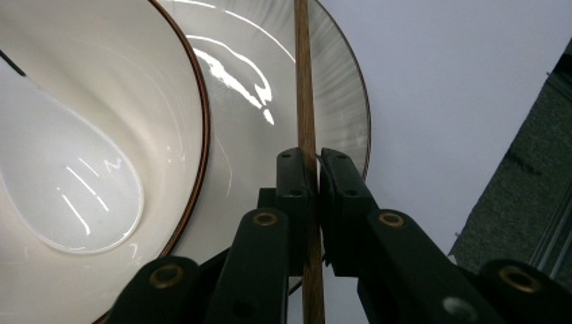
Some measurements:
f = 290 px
**Identify whichever of the spoon @ column 68, row 189 and the spot at pixel column 251, row 105 lies farther from the camera.**
The spot at pixel column 251, row 105.

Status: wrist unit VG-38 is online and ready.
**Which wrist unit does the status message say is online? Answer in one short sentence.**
The wrist unit that is online is VG-38.

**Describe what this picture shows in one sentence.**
A black gripper holds a thin wooden stick over a pale plate, beside a cream bowl with a brown rim that has a white spoon in it.

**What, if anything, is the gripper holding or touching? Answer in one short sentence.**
The gripper is holding a thin brown wooden stick.

**Please report the distance between the lens and the spot at pixel column 522, row 115. Don't use digits.**
Seventeen centimetres.

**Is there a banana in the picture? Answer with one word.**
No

